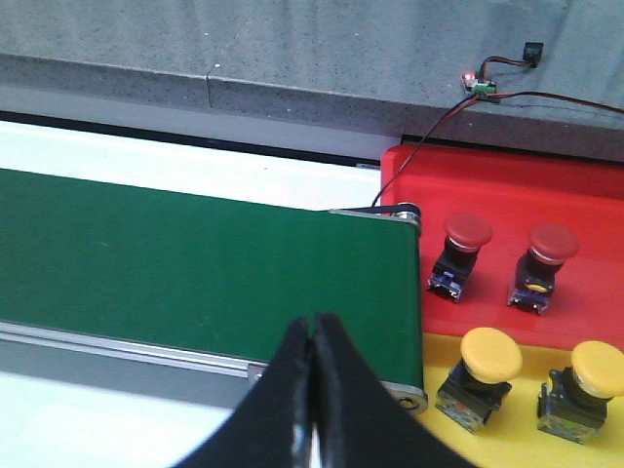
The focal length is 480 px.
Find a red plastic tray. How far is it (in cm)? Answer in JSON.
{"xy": [519, 190], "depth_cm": 54.4}
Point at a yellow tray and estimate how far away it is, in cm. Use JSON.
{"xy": [510, 443], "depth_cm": 33.9}
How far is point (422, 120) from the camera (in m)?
0.51
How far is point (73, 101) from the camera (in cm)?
58.0
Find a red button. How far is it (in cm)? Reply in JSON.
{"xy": [466, 228], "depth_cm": 38.8}
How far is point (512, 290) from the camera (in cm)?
41.9
